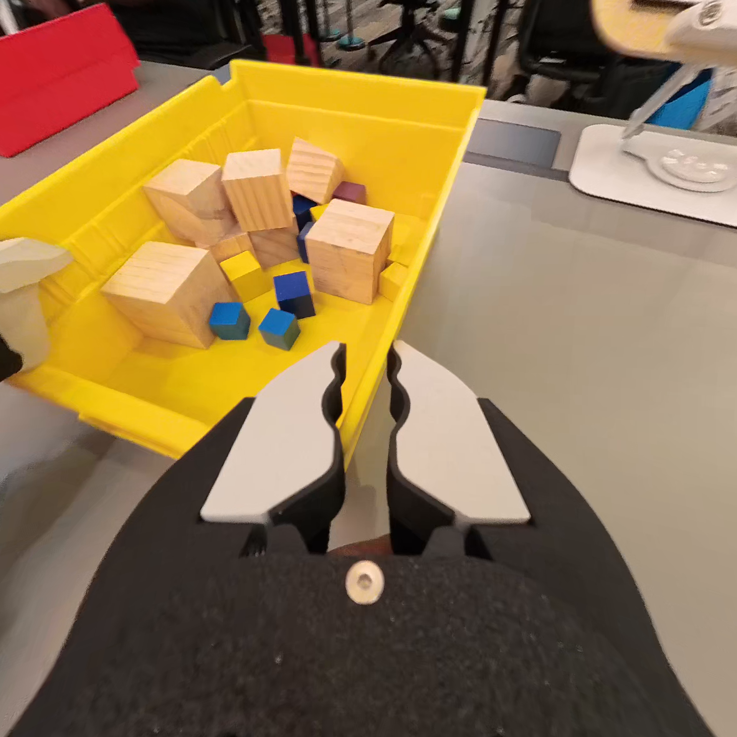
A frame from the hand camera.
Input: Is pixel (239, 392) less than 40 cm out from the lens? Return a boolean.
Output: True
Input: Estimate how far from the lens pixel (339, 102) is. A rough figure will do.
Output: 26 cm.
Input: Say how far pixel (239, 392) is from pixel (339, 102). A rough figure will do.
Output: 25 cm.
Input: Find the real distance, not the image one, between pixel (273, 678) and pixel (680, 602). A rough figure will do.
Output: 21 cm.
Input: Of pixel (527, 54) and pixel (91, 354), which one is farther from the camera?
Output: Pixel (527, 54).
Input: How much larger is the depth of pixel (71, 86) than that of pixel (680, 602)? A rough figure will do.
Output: 32 cm.
